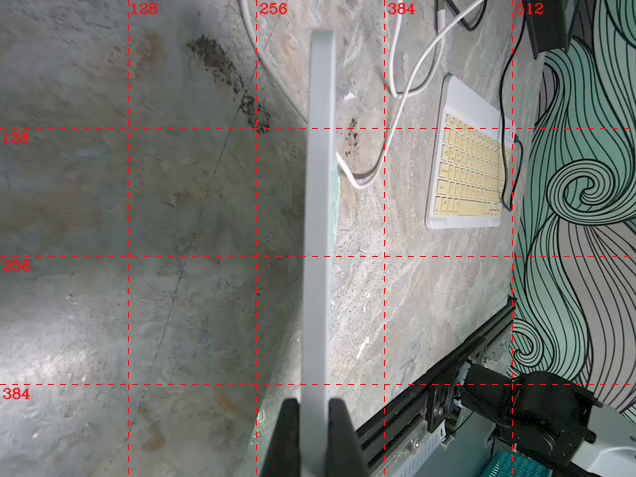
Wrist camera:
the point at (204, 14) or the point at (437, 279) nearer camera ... the point at (204, 14)
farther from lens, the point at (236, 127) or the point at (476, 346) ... the point at (476, 346)
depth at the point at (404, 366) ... 36.1cm
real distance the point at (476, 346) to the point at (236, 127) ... 51.2cm
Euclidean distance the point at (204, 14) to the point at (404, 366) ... 35.7cm
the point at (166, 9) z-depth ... 13.7cm
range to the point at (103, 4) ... 12.1cm
